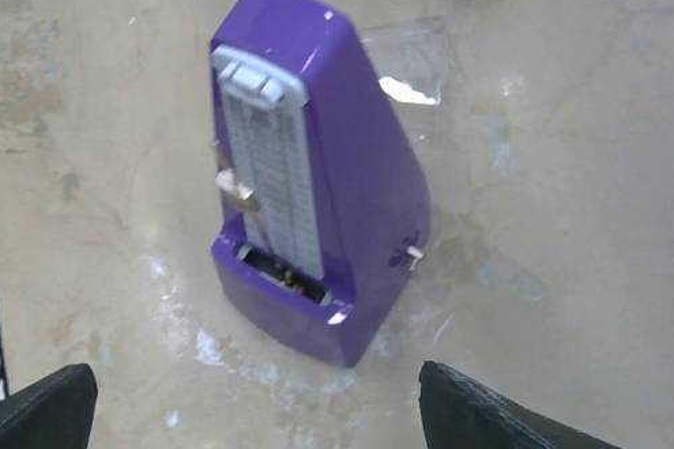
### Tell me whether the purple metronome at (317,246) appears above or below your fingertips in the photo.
above

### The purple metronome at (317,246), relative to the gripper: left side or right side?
right

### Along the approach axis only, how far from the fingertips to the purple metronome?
0.109 metres

